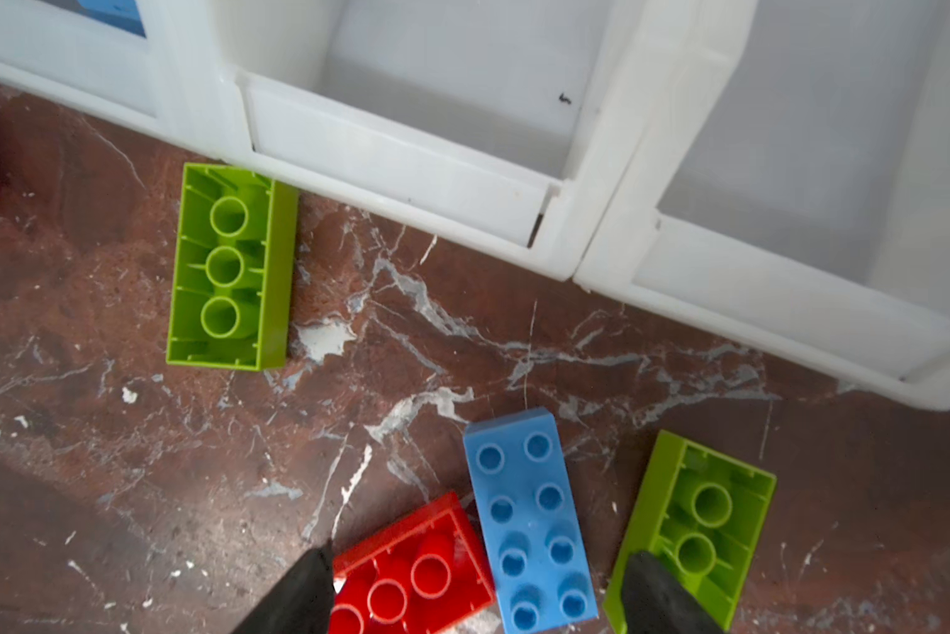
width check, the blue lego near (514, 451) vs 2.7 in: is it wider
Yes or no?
no
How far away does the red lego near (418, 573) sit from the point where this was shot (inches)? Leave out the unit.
5.6
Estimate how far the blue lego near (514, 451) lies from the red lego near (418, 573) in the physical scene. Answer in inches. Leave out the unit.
2.0
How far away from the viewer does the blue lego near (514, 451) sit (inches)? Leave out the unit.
5.7
